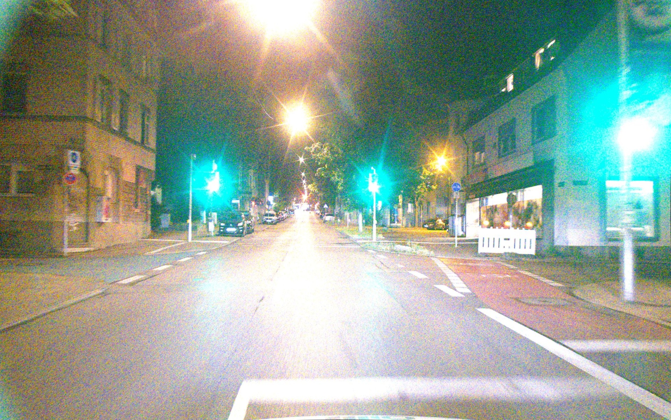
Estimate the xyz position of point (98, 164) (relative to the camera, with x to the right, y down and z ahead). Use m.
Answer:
(-9.95, -1.64, 23.10)

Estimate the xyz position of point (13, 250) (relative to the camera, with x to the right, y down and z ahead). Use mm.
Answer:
(-12555, 1617, 21623)

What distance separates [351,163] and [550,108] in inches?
523

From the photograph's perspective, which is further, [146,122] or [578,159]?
[146,122]

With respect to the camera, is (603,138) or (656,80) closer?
(656,80)

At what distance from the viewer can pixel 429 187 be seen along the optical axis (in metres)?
71.5

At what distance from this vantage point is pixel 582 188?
22.7 m

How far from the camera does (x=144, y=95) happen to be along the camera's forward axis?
29046 mm

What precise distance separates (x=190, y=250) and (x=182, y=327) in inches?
644

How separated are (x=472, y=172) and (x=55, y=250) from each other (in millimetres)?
24806

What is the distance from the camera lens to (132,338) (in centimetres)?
708

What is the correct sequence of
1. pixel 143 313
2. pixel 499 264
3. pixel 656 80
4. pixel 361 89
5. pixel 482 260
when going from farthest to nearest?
pixel 361 89 > pixel 482 260 > pixel 499 264 > pixel 656 80 > pixel 143 313

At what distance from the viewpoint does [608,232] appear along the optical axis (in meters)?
22.7

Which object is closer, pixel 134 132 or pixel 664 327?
pixel 664 327

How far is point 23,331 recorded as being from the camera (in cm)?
753

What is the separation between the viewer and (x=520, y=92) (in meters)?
27.1

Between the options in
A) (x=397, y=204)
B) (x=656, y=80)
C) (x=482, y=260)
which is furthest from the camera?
(x=397, y=204)

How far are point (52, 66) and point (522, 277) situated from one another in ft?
61.0

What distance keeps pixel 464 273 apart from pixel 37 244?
54.0 ft

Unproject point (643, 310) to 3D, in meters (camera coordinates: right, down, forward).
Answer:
(4.73, 1.54, 8.82)

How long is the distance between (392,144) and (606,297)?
89.3 feet

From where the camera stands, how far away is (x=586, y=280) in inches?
528

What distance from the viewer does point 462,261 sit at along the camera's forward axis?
19.6m
